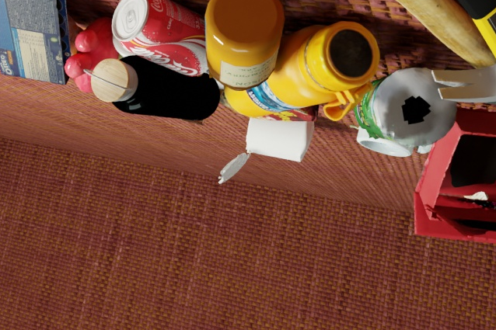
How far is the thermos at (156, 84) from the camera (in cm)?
77.4
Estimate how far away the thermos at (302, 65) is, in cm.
73.9
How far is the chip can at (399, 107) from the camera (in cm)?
72.4
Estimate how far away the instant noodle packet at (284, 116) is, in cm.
102.6
